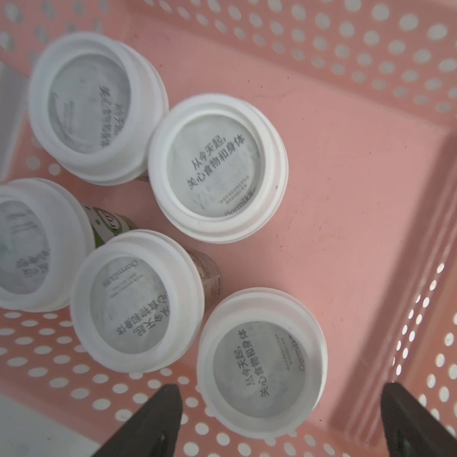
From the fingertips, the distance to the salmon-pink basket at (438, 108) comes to 196 mm.
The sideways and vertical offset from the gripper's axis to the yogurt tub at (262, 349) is 2 mm left and 22 mm down.
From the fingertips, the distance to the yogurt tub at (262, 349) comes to 42 mm.
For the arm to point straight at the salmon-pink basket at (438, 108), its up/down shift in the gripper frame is 86 mm up.
